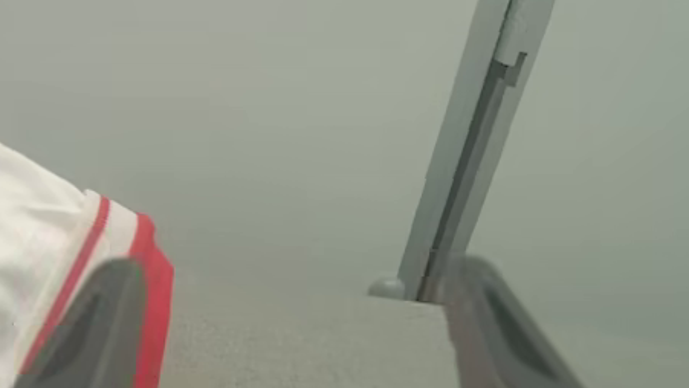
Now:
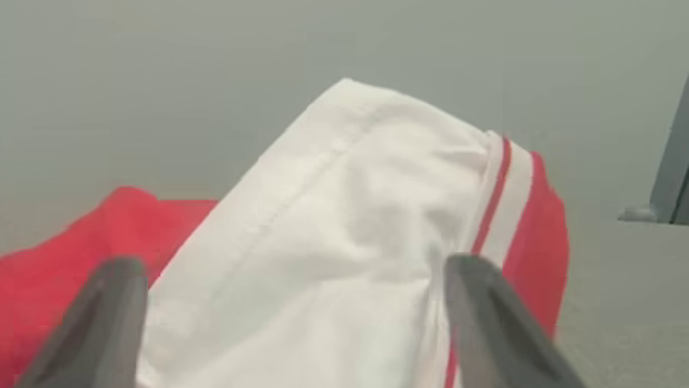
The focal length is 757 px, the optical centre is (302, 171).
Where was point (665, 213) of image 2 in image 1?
[411, 287]
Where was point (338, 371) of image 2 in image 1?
out of view
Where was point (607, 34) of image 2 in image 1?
[363, 112]
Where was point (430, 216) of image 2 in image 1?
out of view
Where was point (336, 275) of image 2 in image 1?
out of view
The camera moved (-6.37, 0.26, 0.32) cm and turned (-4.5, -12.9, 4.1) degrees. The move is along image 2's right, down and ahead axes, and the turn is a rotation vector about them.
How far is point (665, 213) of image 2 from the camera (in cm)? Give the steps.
Match in image 1: (411, 287)
Lens distortion: small
Corrected for the turn = (411, 287) rotated by (4.5, 12.9, -4.1) degrees = (599, 217)
Disparity in x = 599 - 665 = -66 px
Pixels from centre = 599 - 302 = 297 px
Depth = (focal length × move right - pixels from centre × move ahead) / disparity = (757 × (-6.37) - 297 × 0.32) / (-66) = (-4822.09 - 95.04) / (-66) = -4917.13 / (-66) = 74.5 cm
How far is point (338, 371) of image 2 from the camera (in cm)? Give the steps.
Match in image 1: out of view, so can't triangulate
Estimated depth ≈ 18.1 cm
